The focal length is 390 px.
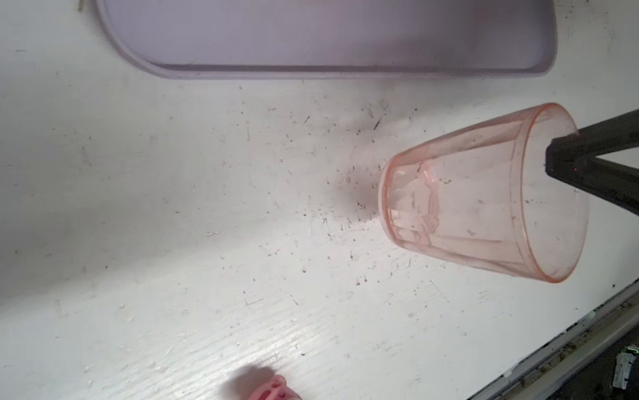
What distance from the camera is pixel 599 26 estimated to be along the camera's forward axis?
46.1 cm

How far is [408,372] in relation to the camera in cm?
28.6

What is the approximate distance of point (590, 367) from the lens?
402 mm

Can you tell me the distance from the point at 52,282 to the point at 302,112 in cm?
16.2

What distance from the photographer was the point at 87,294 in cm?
17.3

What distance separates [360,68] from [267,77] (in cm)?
7.5

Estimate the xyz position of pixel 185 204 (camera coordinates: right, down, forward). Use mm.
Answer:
(-73, 2, 202)

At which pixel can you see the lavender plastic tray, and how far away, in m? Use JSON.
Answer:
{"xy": [375, 26], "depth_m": 0.281}

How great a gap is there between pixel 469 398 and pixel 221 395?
0.211m

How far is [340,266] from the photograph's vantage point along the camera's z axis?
0.257m

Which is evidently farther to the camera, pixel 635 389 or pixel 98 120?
pixel 635 389

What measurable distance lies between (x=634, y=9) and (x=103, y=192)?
1.960ft

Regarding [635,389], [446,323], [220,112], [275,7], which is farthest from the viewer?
[635,389]

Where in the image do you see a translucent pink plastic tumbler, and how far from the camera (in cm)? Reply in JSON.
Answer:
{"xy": [479, 195], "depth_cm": 18.6}

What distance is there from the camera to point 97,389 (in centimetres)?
17.3

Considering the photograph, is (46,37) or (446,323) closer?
(46,37)

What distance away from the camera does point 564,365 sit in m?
0.395

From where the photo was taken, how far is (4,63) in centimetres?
16.0

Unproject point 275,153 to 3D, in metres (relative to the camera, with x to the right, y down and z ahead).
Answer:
(-0.028, -0.026, 0.235)
